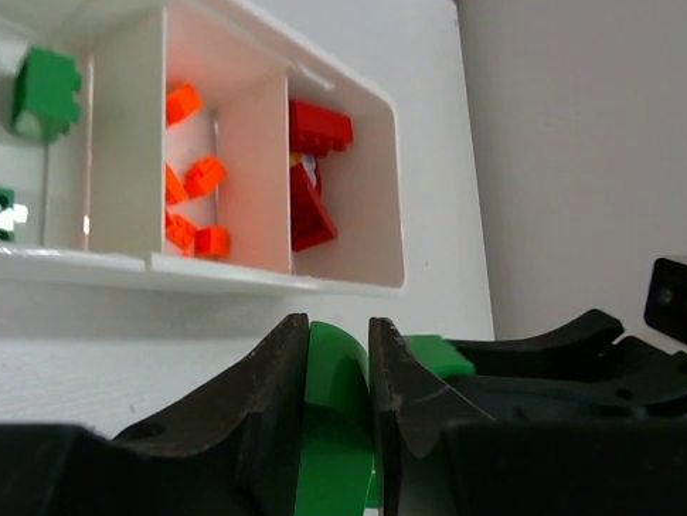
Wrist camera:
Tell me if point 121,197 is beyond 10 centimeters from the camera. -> yes
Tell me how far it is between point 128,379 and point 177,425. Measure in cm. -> 24.7 centimeters
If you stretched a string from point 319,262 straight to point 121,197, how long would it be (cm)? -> 16.6 centimeters
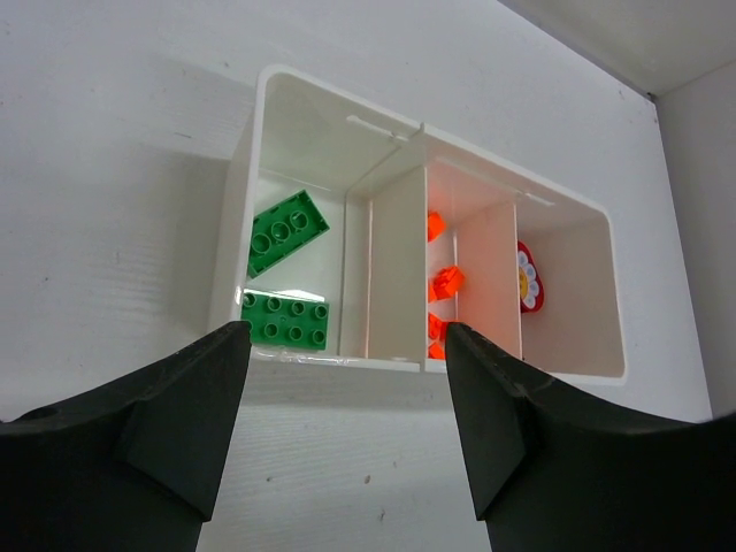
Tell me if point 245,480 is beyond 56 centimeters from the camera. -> no
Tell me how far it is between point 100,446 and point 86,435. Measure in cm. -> 0.4 centimeters
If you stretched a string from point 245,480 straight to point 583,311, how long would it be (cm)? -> 28.0 centimeters
